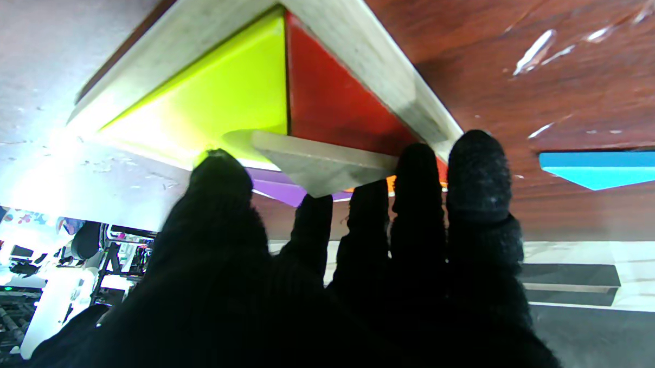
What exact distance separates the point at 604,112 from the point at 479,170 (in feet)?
0.22

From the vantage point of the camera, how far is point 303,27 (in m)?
0.07

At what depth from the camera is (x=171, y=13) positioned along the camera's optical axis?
7.8 centimetres

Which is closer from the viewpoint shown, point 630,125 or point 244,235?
point 244,235

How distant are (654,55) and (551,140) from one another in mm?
54

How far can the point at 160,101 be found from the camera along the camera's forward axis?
0.339 feet

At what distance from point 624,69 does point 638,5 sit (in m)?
0.03

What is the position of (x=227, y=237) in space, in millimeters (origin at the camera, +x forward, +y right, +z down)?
(69, -23, 12)

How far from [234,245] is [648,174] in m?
0.18

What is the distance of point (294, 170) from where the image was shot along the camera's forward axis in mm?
118

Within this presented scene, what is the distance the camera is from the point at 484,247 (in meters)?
0.09

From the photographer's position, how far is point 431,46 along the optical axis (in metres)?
0.09

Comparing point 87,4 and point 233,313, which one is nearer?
point 233,313

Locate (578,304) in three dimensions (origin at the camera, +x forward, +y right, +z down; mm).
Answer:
(370, 321, 155)

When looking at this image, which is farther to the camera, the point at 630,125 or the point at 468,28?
the point at 630,125

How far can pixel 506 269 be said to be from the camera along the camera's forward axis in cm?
9.0

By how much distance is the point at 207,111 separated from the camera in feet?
0.35
